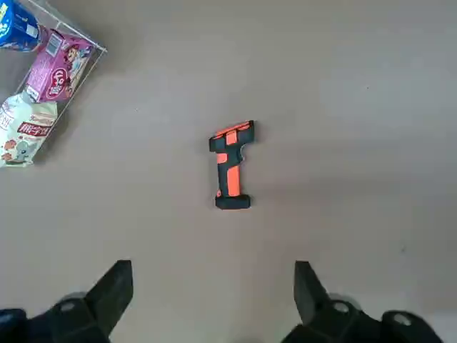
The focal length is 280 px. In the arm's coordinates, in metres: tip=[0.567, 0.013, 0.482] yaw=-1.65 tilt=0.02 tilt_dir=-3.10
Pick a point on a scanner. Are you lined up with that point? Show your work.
Scanner: at (230, 164)
Where the gripper would land: (228, 168)
Offset right in the image ~ 0.003 m
Offset up in the image ~ 0.008 m
Image right, in the arm's axes = (cos(yaw), sin(yaw)) = (cos(-1.65), sin(-1.65)) = (-0.079, -0.997)
Image up, in the arm's axes = (-sin(yaw), cos(yaw)) = (0.997, -0.079)
Move = offset right * image right + offset up * image up = 0.003 * (-0.079, -0.997) + 0.008 * (0.997, -0.079) = (0.008, -0.004) m
New position = tip + move = (0.567, 0.013) + (0.008, -0.004) = (0.575, 0.009) m
Distance to move = sqrt(0.008**2 + (-0.004)**2) = 0.009 m
Lined up (within 0.02 m)? 0.009 < 0.02, so yes
